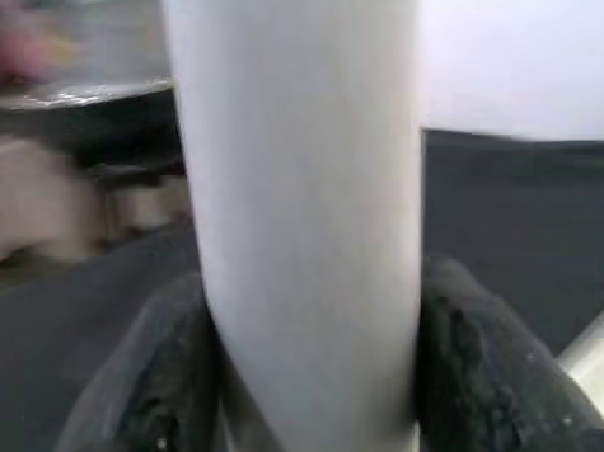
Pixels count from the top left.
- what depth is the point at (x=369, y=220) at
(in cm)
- 6.7cm.
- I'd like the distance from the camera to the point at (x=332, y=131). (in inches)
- 2.5in.
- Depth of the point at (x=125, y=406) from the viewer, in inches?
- 2.4in.
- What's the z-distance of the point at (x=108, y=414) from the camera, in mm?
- 59mm.
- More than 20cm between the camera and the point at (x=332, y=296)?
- Nope.
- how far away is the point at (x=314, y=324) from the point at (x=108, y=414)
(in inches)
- 1.1in.
